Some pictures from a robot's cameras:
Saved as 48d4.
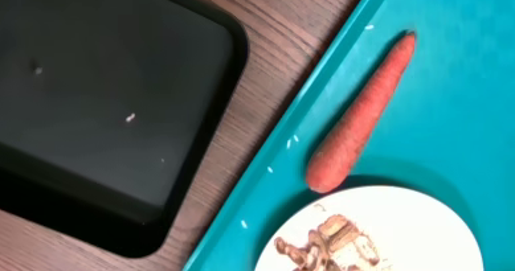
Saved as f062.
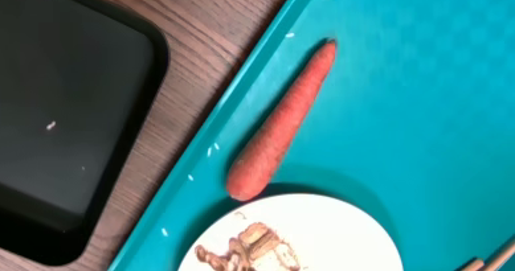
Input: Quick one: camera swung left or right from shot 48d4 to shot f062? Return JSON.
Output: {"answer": "right"}
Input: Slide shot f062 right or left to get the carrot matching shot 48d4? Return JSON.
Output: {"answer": "right"}
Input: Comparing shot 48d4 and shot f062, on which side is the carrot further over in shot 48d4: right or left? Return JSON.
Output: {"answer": "right"}
